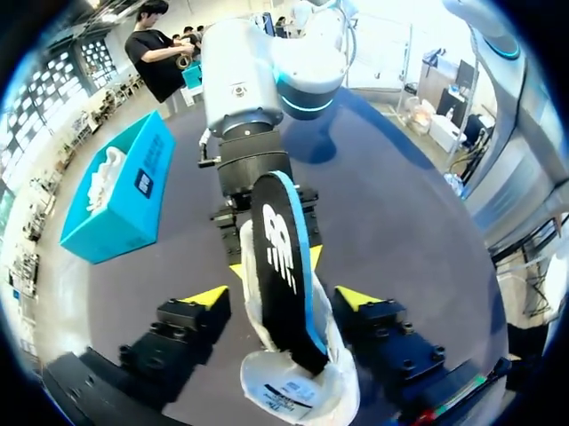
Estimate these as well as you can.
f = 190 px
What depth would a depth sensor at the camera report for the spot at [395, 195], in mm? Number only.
305
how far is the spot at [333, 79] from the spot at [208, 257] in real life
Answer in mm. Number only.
334
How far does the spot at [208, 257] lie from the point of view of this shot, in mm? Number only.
293
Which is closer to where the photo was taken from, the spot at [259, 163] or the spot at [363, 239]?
spot at [259, 163]
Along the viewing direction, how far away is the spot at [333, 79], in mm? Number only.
198
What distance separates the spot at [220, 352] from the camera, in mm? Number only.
213
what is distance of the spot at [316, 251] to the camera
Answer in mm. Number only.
232
